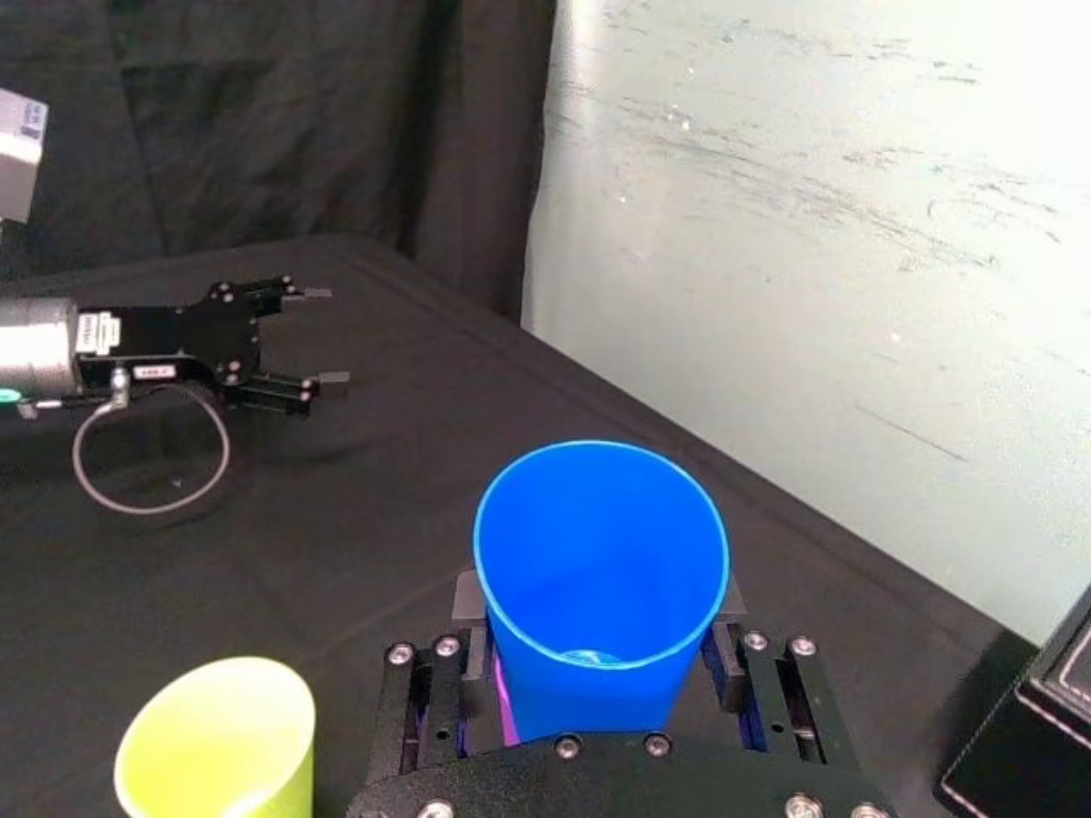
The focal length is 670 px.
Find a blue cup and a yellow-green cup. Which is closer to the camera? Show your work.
Blue cup: at (597, 581), depth ~ 20.0 cm
Yellow-green cup: at (219, 757), depth ~ 26.8 cm
Depths: 20.0 < 26.8
Closer: blue cup
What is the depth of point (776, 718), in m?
0.14
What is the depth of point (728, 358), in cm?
84.8
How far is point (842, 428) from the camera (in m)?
0.75
